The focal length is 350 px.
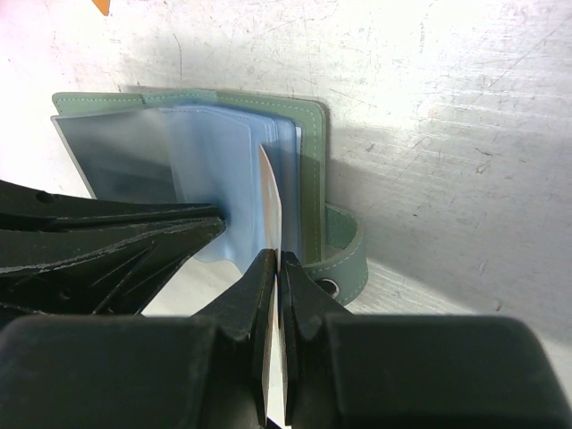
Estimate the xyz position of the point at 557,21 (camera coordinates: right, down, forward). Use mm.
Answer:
(63, -44, 81)

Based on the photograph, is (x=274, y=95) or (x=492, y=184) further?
(x=274, y=95)

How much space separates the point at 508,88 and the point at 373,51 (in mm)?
40

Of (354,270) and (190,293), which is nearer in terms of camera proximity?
(354,270)

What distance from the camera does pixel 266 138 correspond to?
146mm

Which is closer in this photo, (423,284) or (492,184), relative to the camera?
(492,184)

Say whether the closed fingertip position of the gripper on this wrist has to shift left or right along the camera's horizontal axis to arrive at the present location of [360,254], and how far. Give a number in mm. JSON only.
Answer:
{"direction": "right", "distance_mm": 33}

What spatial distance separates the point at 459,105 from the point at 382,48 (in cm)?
2.9

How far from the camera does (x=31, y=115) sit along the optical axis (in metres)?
0.335

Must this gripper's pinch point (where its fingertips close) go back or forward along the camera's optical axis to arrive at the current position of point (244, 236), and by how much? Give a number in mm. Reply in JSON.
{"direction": "forward", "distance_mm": 41}

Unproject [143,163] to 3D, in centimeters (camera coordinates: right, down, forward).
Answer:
(-7.8, -2.8, 19.4)

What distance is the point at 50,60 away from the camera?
0.256 metres

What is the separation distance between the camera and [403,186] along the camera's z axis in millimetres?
124

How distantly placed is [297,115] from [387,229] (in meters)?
0.057

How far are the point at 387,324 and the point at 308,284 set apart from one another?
69 mm

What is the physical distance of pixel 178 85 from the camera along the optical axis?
178 millimetres

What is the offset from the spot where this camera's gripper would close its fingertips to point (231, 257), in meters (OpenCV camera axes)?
(-0.028, 0.008, 0.059)

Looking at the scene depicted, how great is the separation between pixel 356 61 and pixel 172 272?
0.138 m

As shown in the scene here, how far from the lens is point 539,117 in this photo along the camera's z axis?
0.298ft

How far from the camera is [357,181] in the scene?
13.6cm

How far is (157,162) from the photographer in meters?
0.195

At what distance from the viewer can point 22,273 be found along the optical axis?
0.129 m

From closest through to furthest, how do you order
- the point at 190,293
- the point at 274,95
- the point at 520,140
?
the point at 520,140 < the point at 274,95 < the point at 190,293

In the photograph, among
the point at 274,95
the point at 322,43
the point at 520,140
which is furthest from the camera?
the point at 274,95

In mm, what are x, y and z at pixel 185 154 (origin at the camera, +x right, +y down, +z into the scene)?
(-52, -31, 187)

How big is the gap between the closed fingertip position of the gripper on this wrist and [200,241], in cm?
5.7

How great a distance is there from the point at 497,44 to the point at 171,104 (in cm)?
13.9
